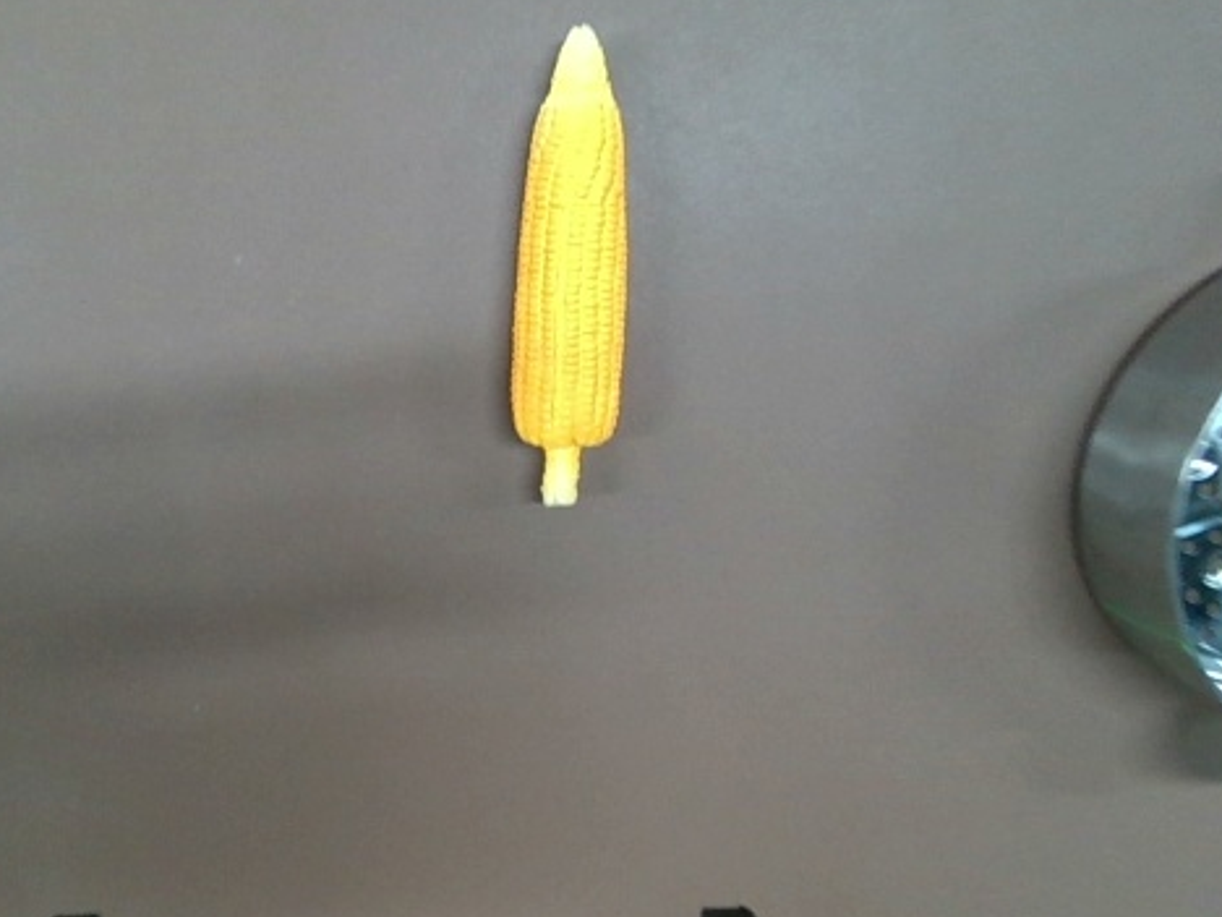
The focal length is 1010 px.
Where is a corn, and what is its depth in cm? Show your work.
Location: (575, 236)
Edge pixels: (558, 506), (586, 26)
Size in pixels = sqrt((586 - 558)**2 + (506 - 26)**2) = 481 px
Physical size ~ 21.3 cm
Depth = focal length * physical size / size in pixels = 1010 * 21.3 / 481 = 44.7 cm
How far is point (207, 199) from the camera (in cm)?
48.0
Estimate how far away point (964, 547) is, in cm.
51.2
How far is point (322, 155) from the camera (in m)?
0.47
